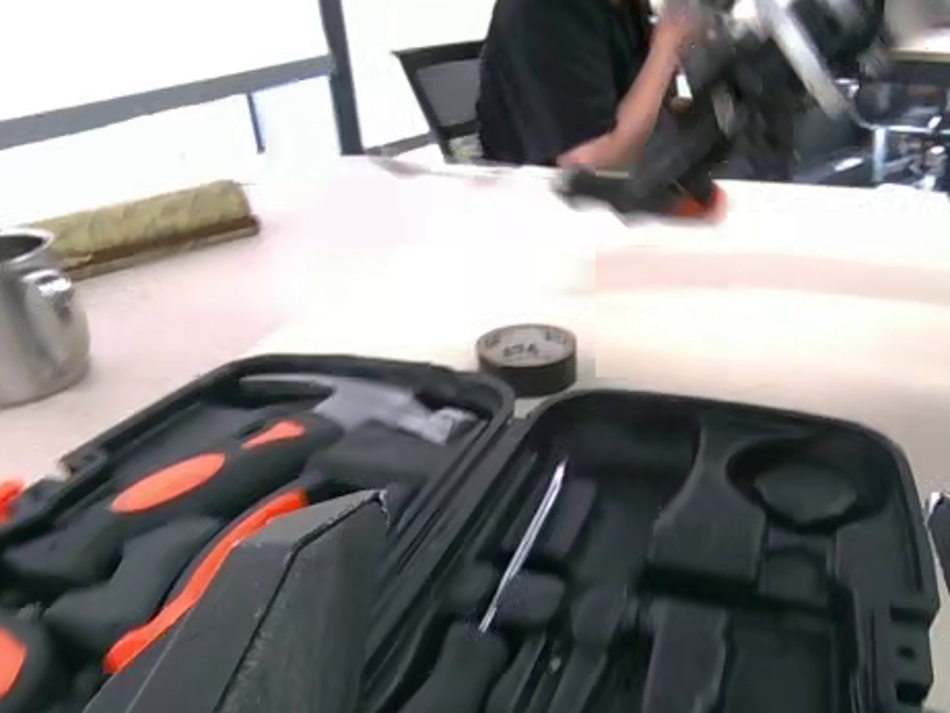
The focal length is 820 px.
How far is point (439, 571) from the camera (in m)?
0.240
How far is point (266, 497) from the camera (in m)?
0.271
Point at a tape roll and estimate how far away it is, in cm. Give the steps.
Location: (534, 357)
Opposite edges: (479, 360), (575, 360)
Apparent span = 575 - 479 = 96 px
Real span ≈ 4.7 cm
Distance from the camera = focal length · real span / apparent span = 820 · 4.7 / 96 = 40.1 cm
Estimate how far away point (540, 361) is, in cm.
39.3
